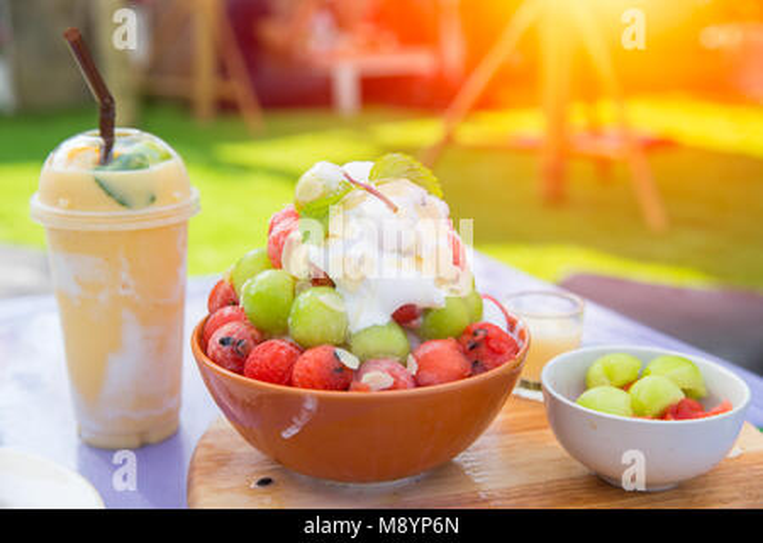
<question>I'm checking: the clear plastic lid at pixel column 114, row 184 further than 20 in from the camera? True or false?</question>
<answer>true</answer>
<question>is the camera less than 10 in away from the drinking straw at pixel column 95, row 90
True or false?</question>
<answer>false</answer>
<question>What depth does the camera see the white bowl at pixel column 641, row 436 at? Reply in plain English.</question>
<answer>I'd say 27 in.</answer>
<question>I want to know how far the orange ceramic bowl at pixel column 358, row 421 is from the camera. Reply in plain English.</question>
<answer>I'd say 26 in.</answer>
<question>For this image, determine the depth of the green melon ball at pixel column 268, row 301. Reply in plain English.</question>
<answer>Estimated at 28 in.</answer>
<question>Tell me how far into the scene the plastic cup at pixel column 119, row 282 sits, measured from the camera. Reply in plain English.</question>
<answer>Estimated at 31 in.</answer>
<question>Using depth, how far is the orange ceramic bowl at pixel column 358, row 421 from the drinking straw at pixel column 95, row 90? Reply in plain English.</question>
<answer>Somewhere around 10 in.</answer>
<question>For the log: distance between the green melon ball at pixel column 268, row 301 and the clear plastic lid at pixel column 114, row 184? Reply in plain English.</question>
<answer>Roughly 5 in in a straight line.</answer>
